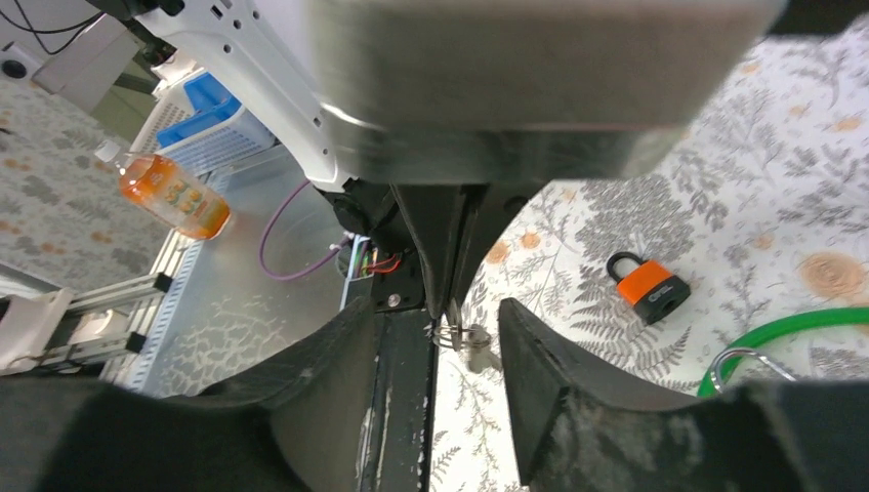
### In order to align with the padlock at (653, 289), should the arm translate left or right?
Right, as far as I can tell.

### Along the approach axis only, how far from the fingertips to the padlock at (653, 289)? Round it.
5 in or so.

